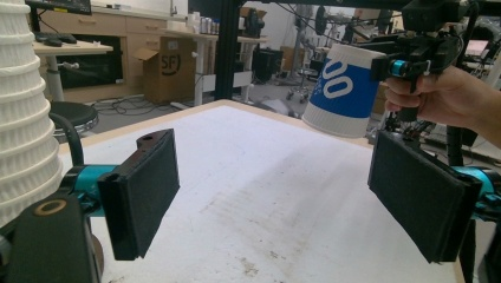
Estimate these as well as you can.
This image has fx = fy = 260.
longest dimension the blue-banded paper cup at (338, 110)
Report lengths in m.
0.09 m
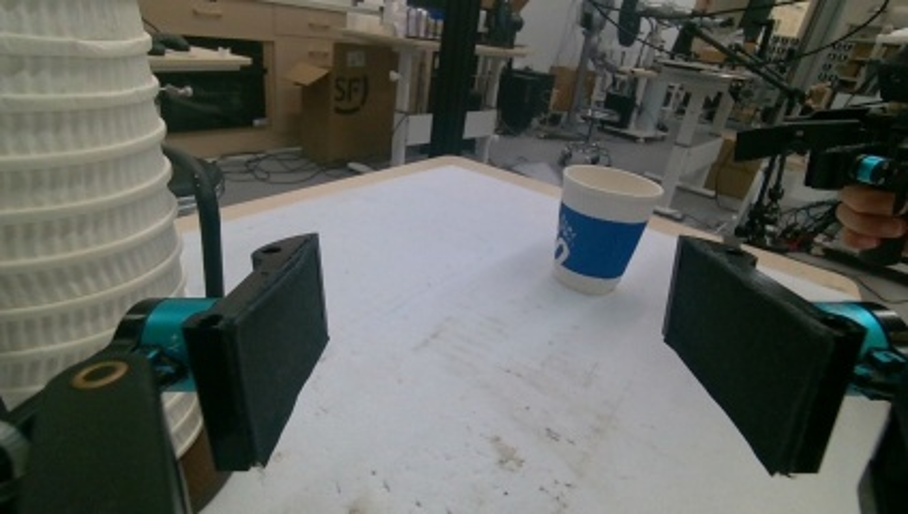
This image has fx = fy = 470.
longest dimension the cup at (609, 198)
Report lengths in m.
0.11 m
